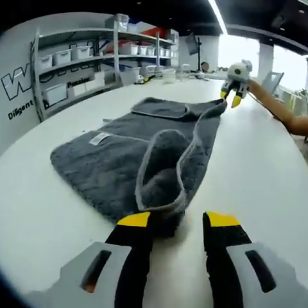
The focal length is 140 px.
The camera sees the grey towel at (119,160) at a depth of 222 millimetres.
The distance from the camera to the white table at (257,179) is 159 millimetres.
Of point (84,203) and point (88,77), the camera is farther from point (88,77).
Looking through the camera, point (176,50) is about 3951 millimetres away.
